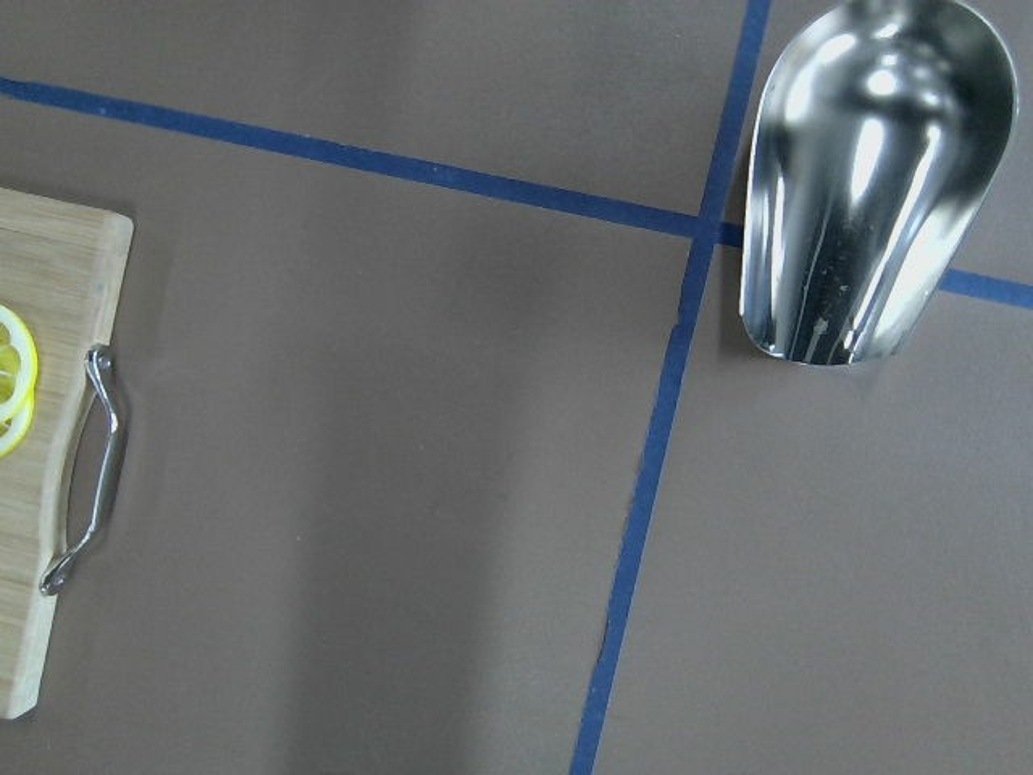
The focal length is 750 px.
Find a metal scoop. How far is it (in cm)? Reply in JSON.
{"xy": [870, 162], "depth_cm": 30.2}
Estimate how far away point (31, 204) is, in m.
0.34
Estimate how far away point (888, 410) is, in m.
0.33
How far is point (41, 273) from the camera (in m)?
0.34
